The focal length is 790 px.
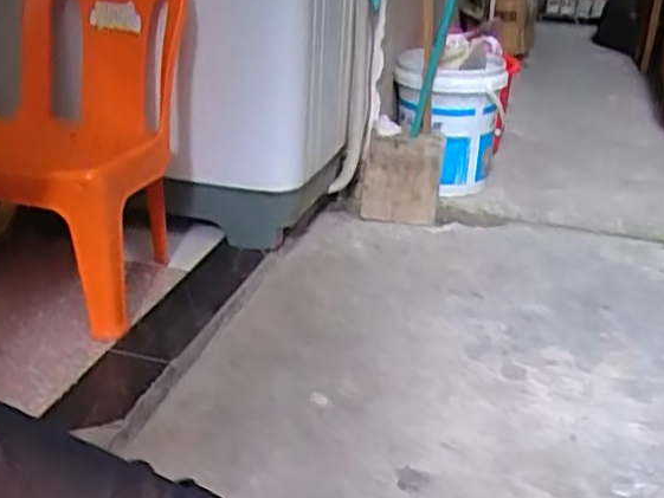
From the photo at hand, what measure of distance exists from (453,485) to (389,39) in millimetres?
1128

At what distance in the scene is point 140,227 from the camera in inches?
66.48

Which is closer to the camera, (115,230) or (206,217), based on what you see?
(115,230)

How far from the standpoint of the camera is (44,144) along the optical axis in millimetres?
1560

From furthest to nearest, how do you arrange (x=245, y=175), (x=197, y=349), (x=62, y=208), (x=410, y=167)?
1. (x=410, y=167)
2. (x=245, y=175)
3. (x=197, y=349)
4. (x=62, y=208)

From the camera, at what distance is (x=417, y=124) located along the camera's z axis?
2104 mm

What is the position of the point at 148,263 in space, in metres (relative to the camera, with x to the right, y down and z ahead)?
(-0.388, 0.030, 1.692)

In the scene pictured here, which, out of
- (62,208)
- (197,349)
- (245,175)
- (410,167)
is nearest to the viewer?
(62,208)

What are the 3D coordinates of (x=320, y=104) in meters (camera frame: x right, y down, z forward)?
(-0.026, -0.321, 1.750)

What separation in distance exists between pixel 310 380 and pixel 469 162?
99.1 cm

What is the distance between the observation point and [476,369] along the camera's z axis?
151.3cm

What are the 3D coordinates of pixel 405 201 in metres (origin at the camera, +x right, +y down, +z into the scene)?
(0.190, -0.123, 2.040)

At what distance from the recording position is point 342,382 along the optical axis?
1457mm

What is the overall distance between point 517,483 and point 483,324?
0.482m

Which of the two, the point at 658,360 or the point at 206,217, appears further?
the point at 206,217

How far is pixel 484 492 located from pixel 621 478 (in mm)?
226

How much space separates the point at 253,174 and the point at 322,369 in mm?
463

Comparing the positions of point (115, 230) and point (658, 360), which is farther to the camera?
point (658, 360)

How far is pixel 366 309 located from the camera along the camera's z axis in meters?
1.705

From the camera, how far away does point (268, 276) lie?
1778mm

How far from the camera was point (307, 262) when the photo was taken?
1.788 m

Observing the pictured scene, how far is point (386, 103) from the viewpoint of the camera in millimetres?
2045

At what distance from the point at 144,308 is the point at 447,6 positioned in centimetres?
108.5
